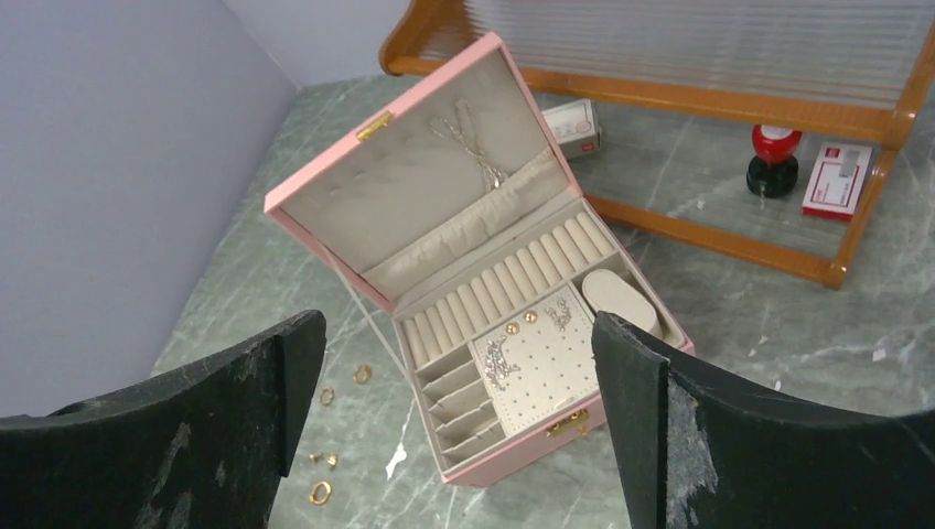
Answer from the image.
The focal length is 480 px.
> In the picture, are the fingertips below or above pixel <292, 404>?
above
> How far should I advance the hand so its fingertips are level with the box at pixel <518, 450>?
about 2 inches
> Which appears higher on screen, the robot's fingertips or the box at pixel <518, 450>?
the robot's fingertips
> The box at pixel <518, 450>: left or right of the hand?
right
